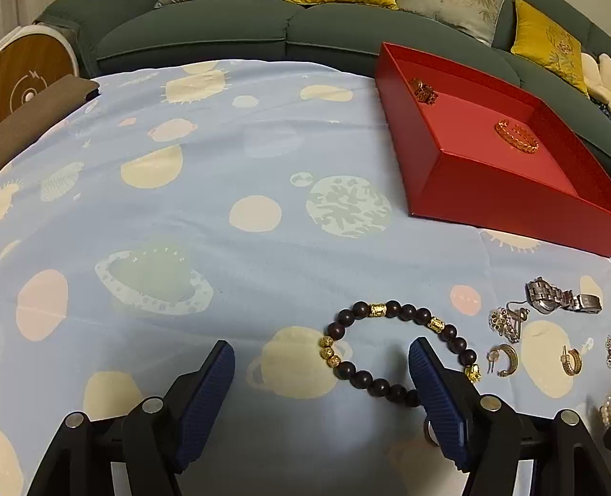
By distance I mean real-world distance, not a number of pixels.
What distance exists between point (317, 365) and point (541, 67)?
134.2 centimetres

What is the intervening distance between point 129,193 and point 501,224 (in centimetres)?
24.6

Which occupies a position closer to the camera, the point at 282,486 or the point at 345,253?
the point at 282,486

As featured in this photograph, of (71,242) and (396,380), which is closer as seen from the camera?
(396,380)

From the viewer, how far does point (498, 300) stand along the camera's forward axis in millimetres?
142

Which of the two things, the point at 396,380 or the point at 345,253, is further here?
the point at 345,253

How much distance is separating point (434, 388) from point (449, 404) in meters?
0.01

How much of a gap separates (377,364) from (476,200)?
11.1 centimetres

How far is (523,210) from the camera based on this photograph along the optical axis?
0.15 m

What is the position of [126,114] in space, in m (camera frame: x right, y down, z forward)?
(-0.178, -0.135, 0.235)

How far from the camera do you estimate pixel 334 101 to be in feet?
0.84

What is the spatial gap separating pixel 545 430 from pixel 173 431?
10.9 cm

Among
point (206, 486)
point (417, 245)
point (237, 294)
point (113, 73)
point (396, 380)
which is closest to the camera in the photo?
point (206, 486)

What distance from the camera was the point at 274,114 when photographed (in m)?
0.23

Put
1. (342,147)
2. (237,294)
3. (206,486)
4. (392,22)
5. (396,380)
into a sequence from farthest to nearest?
1. (392,22)
2. (342,147)
3. (237,294)
4. (396,380)
5. (206,486)

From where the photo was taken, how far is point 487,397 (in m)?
0.07

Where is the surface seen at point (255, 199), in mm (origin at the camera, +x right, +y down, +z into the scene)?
(-30, -29, 173)

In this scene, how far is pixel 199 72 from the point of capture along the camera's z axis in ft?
0.93

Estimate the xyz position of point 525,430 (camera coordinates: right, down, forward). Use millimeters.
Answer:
(64, 52, 56)

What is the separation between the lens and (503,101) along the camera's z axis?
0.30 m

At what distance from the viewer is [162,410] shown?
6.8 cm

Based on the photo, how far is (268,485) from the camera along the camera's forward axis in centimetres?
8.6

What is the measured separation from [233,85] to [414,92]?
0.625 feet
